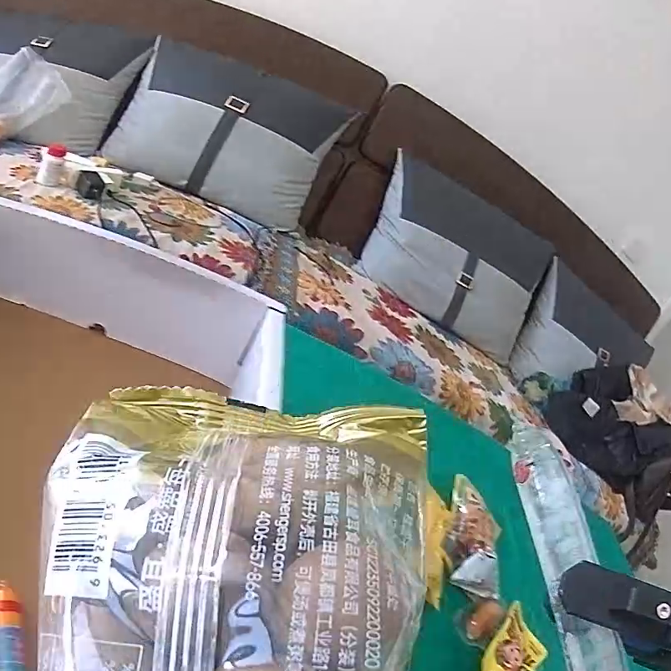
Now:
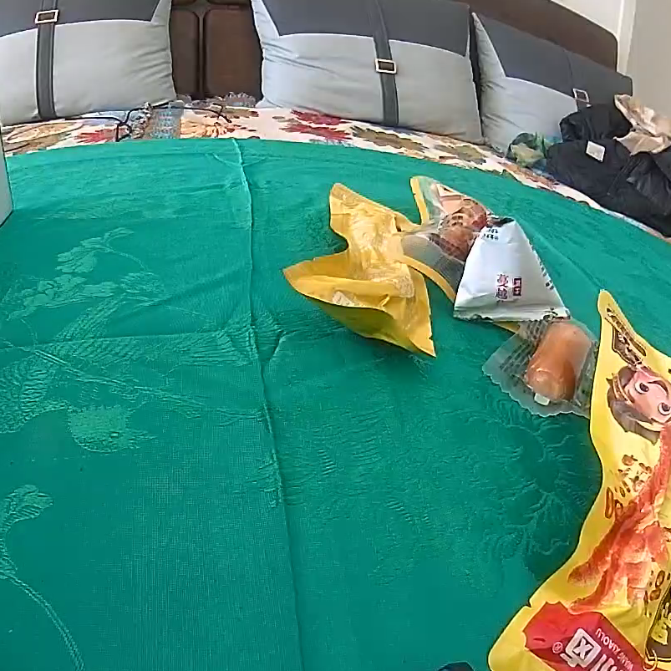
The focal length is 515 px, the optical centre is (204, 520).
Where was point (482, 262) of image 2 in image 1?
[472, 567]
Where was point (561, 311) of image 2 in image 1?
[495, 595]
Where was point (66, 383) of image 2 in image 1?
hidden
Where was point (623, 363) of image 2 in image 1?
[508, 638]
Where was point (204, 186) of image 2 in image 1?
hidden
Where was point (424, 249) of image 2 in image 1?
[450, 545]
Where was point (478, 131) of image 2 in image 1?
[507, 355]
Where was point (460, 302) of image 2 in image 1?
[454, 577]
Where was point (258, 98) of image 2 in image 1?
[355, 259]
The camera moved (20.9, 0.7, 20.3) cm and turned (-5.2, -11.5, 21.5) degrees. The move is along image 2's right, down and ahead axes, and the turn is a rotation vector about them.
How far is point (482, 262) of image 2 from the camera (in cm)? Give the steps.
In image 1: (472, 567)
Lens distortion: too large to triangulate
Depth ≈ 18.0 cm
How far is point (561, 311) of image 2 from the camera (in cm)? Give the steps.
In image 1: (495, 595)
Lens distortion: too large to triangulate
Depth ≈ 18.0 cm
